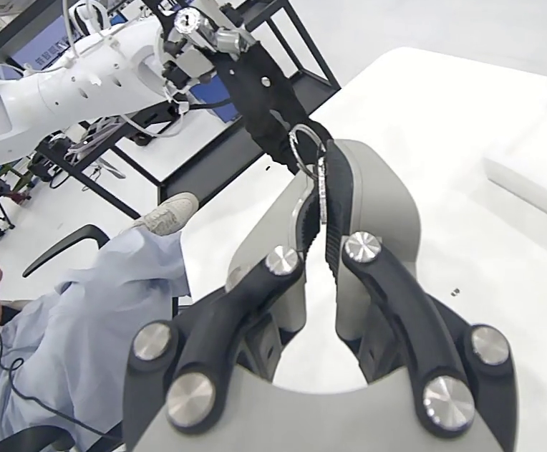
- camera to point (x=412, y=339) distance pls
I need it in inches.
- roughly 2.7 in
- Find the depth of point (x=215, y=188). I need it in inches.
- roughly 46.2 in
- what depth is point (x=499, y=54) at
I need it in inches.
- roughly 53.1 in
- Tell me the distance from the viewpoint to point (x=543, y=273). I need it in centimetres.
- roughly 28.9 cm
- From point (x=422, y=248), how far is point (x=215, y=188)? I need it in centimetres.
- roughly 88.6 cm
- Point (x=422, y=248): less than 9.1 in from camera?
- no
